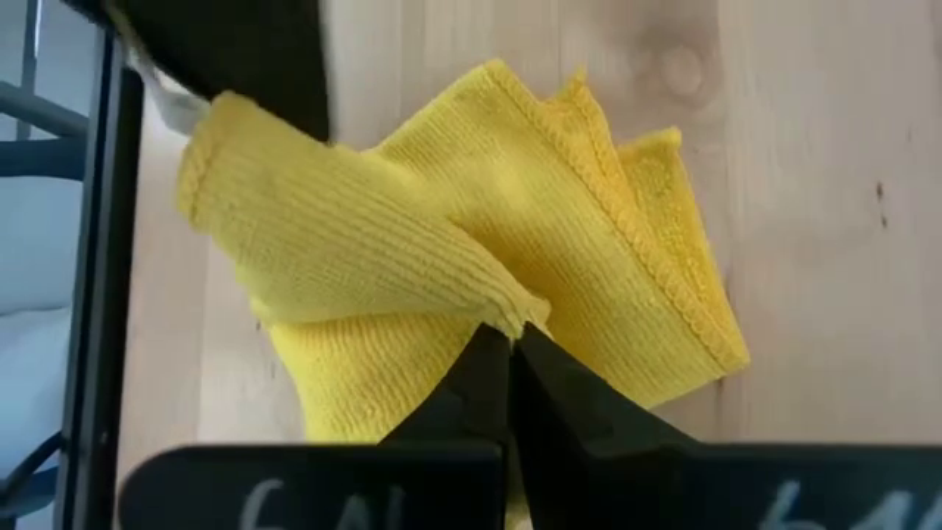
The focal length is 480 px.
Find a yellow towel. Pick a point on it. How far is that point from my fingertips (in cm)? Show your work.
Where the fingertips would meet: pixel (516, 347), depth ~ 10.9 cm
Yellow towel: pixel (618, 251), depth ~ 11.8 cm
Forward = object depth - fingertip depth = 11.8 - 10.9 = 0.9 cm
Right of the fingertips ~ 2.6 cm
Down from the fingertips ~ -2.2 cm
Distance = sqrt(forward**2 + right**2 + down**2) = sqrt(0.9**2 + 2.6**2 + (-2.2)**2) = 3.5 cm
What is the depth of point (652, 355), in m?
0.12
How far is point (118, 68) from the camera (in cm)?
21.8
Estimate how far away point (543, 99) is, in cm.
14.7
